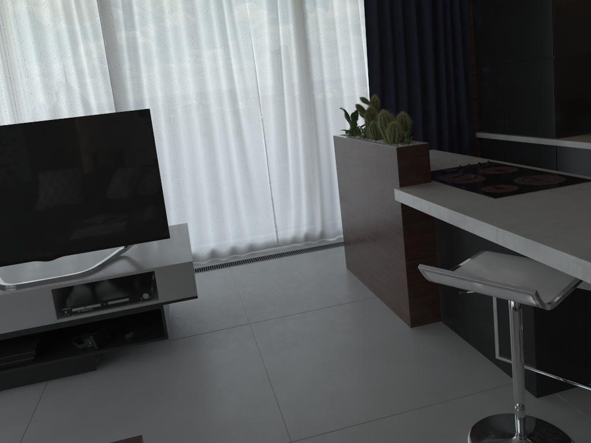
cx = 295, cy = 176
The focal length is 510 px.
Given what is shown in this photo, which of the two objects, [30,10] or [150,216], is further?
[30,10]

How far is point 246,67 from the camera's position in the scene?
4055 mm

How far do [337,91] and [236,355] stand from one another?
2.36m

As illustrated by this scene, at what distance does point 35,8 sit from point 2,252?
1939 millimetres

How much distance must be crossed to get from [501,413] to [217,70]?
3.02m

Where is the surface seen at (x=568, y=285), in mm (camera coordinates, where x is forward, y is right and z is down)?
(1519, 814, 326)

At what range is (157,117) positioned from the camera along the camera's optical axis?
393cm

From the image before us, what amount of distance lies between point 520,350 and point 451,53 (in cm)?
318

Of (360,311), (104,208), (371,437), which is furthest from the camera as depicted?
(360,311)

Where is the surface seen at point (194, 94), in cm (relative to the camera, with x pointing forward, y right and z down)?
(401, -80, -64)

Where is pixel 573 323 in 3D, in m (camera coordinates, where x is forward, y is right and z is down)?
(2.00, 1.09, 0.58)

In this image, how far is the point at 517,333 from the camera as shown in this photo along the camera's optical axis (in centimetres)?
168

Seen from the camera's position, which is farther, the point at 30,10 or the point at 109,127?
the point at 30,10

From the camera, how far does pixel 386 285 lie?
294 cm

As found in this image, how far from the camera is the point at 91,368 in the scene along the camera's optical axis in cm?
261

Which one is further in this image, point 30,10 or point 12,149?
point 30,10

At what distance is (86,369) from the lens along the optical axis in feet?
8.54

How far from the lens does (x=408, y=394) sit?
2130mm

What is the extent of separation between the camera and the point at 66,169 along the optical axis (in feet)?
8.50

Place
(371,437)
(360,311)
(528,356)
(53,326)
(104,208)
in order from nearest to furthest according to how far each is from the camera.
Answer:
(371,437) < (528,356) < (53,326) < (104,208) < (360,311)

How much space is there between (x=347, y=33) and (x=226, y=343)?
264 centimetres

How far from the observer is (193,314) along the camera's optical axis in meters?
3.18

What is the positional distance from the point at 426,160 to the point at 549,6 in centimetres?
174
